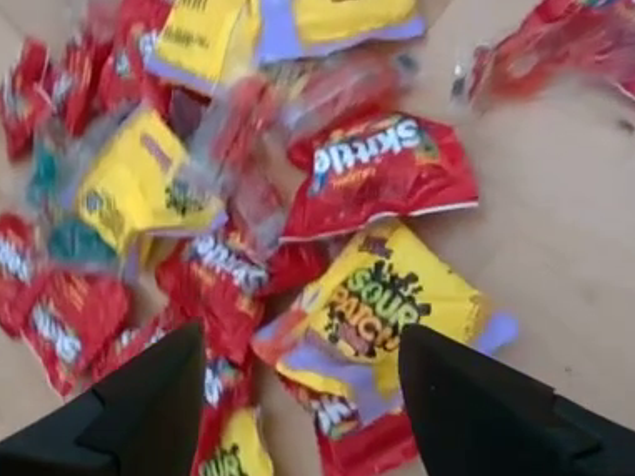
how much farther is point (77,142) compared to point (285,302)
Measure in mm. 60mm
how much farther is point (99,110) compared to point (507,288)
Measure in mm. 97mm
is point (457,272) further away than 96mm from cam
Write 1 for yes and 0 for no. 1
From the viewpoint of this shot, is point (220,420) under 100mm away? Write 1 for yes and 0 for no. 0
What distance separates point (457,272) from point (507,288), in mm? 20mm
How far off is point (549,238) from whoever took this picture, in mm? 219mm
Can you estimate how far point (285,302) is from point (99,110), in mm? 173mm
